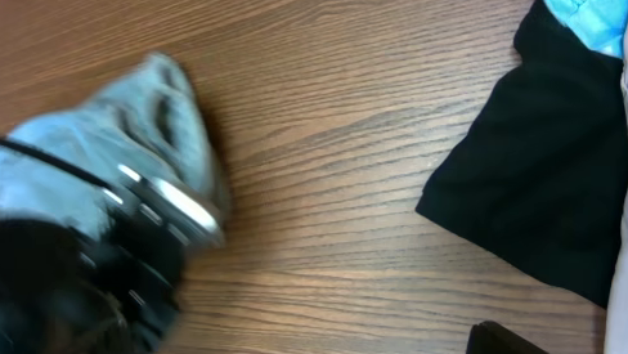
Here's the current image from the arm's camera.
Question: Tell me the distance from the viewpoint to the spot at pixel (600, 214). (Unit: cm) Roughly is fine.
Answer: 26 cm.

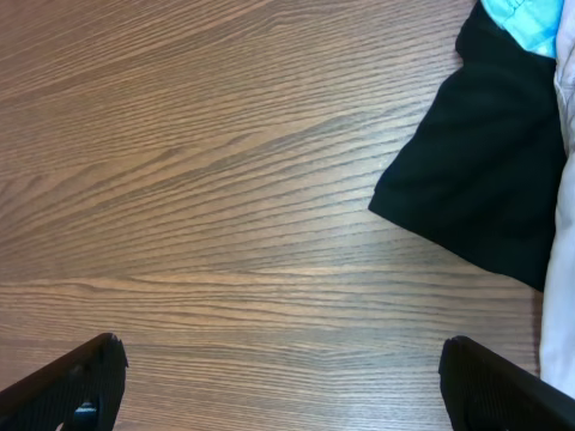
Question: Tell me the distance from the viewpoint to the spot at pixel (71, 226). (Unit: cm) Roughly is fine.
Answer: 42 cm.

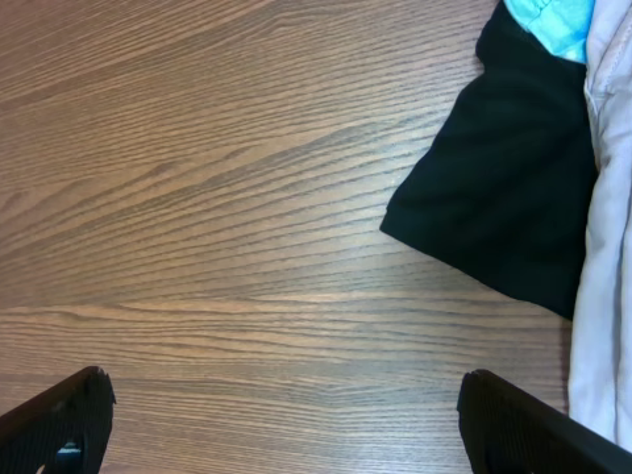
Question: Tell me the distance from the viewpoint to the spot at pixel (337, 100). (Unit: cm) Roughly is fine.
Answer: 31 cm.

